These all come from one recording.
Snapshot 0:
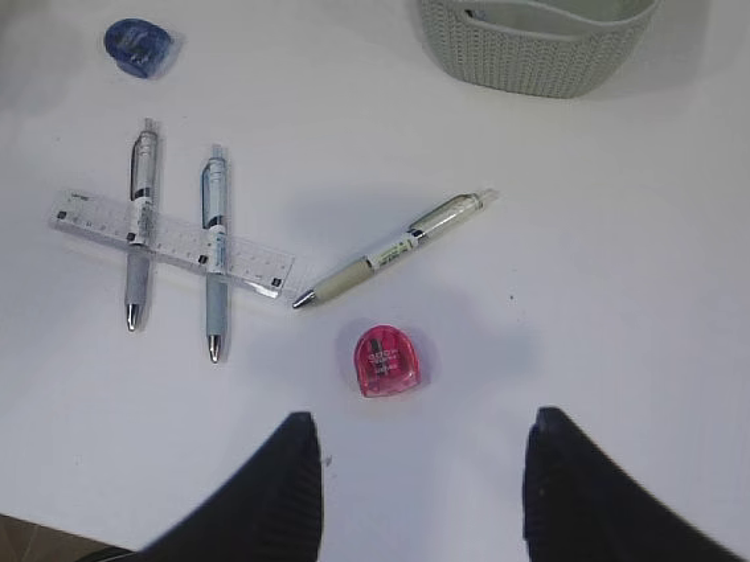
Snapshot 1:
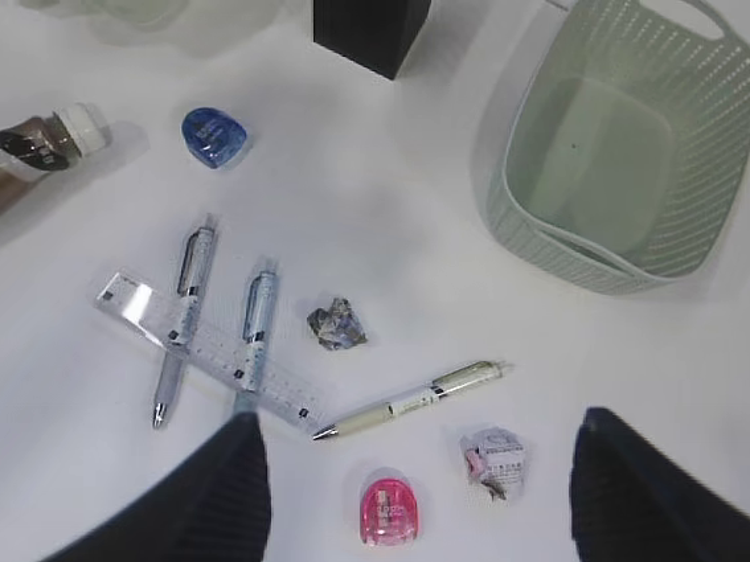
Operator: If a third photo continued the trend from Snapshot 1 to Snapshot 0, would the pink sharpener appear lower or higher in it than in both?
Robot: higher
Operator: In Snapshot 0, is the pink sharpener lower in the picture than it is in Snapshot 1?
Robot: no
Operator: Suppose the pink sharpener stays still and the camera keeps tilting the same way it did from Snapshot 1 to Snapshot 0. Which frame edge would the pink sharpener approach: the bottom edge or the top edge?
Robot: the top edge
